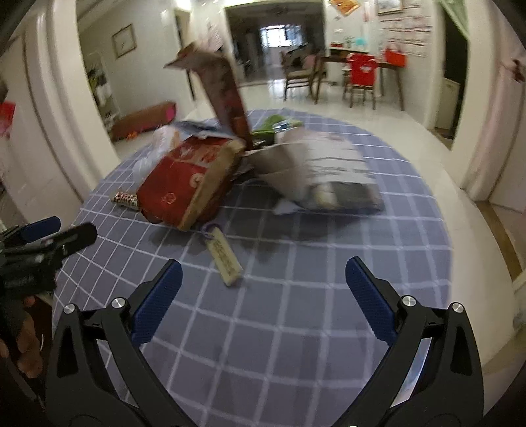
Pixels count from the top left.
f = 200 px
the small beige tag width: 1.8 cm
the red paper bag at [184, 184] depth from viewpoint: 18.4 cm
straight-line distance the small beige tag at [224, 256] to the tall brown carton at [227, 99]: 18.4 cm
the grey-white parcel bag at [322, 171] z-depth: 17.6 cm
